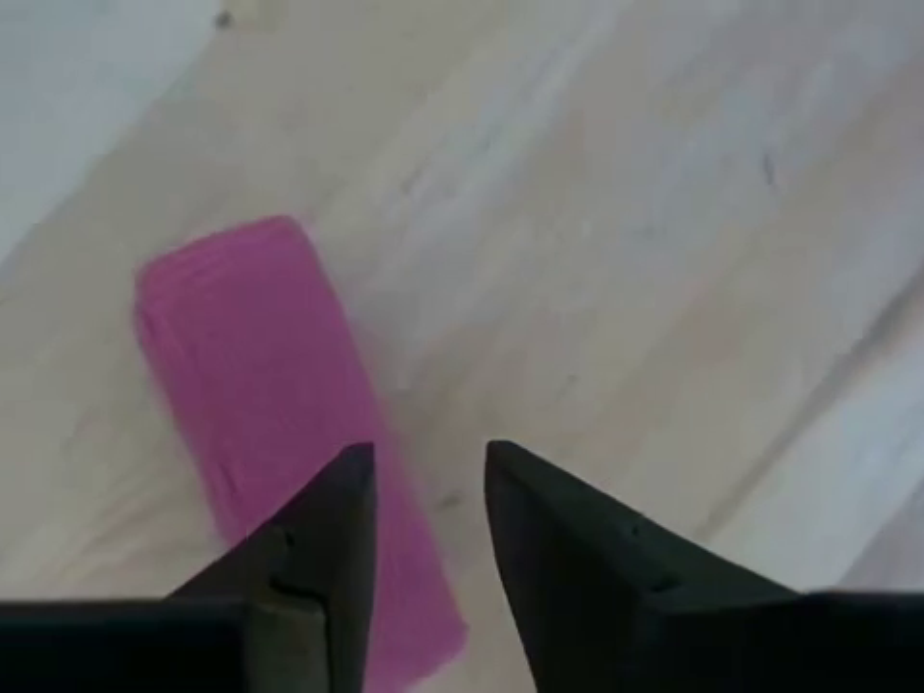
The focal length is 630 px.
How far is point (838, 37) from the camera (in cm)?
18.1
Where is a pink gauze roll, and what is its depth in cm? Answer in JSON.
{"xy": [239, 314], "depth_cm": 13.5}
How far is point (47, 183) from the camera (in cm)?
15.3
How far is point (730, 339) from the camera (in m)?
0.184
